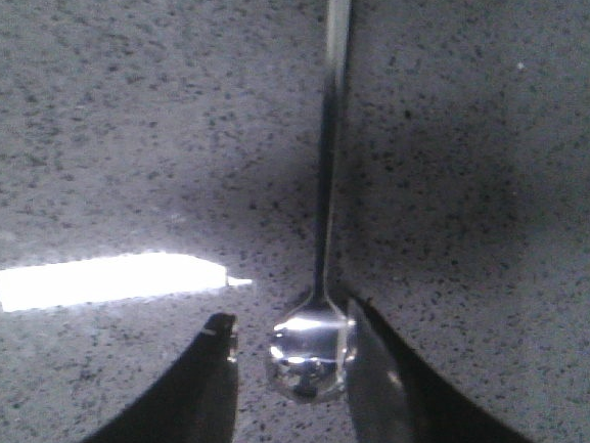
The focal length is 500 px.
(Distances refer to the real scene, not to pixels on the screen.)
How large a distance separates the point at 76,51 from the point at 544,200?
182 mm

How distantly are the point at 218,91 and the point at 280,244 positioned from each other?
0.061 m

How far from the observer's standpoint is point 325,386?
0.202 metres

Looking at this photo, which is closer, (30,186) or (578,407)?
(30,186)

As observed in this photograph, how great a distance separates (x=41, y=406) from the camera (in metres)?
0.200

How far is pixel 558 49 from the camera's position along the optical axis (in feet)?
0.610

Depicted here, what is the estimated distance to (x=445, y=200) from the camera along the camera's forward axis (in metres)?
0.193

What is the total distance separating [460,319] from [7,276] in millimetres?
175

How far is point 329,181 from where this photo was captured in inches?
7.45

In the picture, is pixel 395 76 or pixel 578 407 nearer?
pixel 395 76

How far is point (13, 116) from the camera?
183mm

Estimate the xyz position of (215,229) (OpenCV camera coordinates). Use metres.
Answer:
(-0.030, 0.003, 0.191)

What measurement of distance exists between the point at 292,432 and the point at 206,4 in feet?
0.548

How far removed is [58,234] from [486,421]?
16.7 cm

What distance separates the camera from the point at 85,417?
201 mm

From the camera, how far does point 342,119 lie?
0.187 meters

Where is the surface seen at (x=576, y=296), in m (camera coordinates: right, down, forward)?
(0.109, 0.029, 0.200)

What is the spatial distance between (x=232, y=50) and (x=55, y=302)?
117 mm

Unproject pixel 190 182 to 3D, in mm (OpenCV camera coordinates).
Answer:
(-39, -15, 188)

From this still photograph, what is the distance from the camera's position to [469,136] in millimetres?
189
